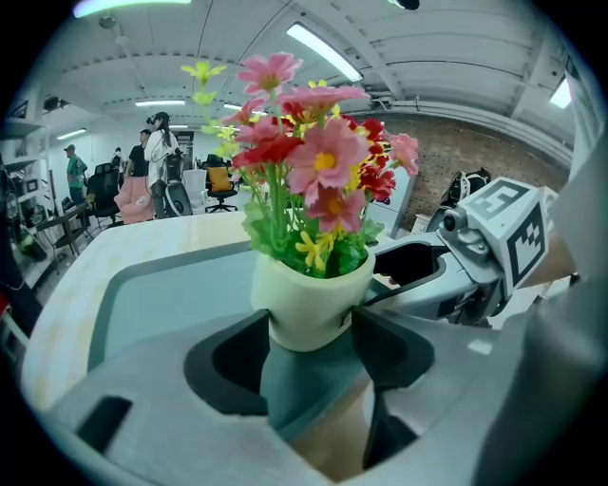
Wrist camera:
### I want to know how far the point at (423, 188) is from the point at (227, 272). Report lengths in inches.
About 116.4 inches.

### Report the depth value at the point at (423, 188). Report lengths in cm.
About 202.2 centimetres.

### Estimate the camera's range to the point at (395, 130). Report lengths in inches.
About 82.6 inches.

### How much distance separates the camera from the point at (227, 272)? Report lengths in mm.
About 176 millimetres.

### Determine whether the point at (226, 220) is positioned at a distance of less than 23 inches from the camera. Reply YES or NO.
YES.

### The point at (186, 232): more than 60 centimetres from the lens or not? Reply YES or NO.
NO.

